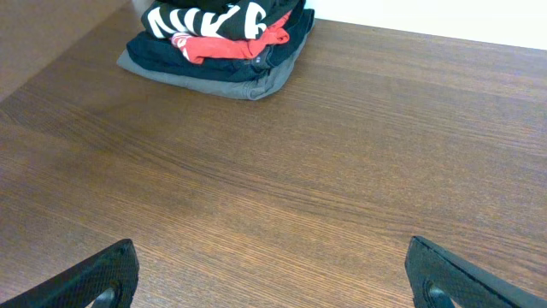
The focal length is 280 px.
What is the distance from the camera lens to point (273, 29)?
0.432m

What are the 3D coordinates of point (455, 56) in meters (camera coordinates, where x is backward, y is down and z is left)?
(-0.486, -0.174, -0.320)

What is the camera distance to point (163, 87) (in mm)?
469

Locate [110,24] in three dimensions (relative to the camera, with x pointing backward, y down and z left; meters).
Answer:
(-0.597, -0.283, 0.357)

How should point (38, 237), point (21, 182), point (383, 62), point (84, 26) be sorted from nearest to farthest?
point (38, 237) < point (21, 182) < point (383, 62) < point (84, 26)

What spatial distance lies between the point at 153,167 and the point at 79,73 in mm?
286

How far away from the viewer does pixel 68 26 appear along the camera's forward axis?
0.550m

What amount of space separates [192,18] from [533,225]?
50.4 centimetres

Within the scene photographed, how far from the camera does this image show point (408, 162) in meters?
0.363

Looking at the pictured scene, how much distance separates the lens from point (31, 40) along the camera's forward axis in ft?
1.630

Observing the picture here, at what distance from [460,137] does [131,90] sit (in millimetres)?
517

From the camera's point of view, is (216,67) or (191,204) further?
(216,67)

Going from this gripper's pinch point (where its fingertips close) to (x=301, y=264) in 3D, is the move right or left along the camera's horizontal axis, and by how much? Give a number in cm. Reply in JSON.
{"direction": "right", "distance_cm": 2.9}

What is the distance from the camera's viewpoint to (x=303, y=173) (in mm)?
360

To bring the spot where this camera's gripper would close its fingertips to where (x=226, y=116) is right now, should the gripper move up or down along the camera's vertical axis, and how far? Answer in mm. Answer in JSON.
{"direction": "up", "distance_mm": 92}

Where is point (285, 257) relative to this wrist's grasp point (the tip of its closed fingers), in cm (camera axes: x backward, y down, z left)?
(-20.5, 7.7, -1.3)

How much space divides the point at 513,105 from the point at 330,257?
1.213 ft

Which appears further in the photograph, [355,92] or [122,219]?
[355,92]

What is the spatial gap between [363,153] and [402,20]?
0.322 m

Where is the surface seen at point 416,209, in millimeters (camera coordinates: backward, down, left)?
(-325, 64, -167)

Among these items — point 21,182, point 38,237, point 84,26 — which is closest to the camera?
point 38,237

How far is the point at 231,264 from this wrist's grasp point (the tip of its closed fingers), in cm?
22.4

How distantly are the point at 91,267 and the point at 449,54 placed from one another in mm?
590

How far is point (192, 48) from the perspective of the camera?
0.404 m

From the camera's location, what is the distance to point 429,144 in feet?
1.241

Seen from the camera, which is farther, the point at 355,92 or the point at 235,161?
the point at 355,92

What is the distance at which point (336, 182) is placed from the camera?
0.350 metres
